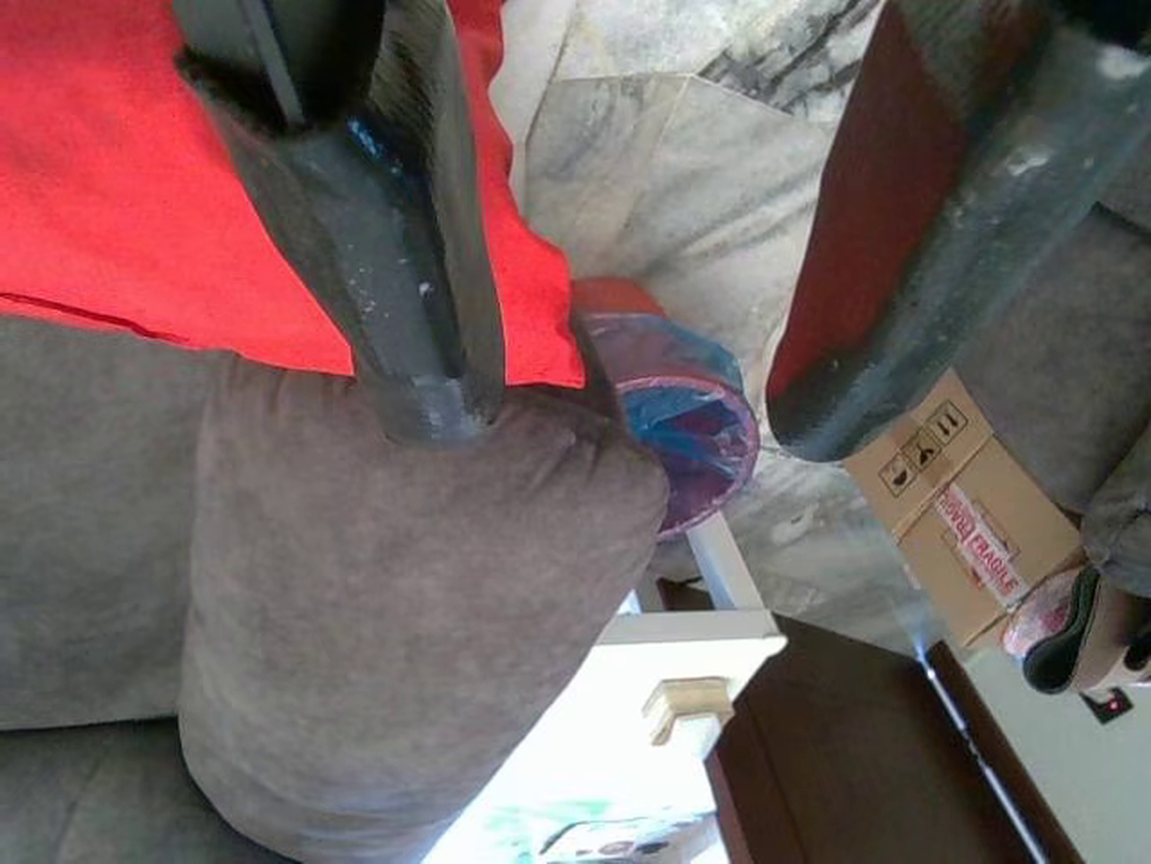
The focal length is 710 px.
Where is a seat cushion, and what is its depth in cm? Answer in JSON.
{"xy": [398, 602], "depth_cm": 38.7}
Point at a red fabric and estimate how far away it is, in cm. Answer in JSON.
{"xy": [130, 225], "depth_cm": 27.0}
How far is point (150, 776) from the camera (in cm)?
65.0
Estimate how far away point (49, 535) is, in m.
0.463
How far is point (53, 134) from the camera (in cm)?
26.1
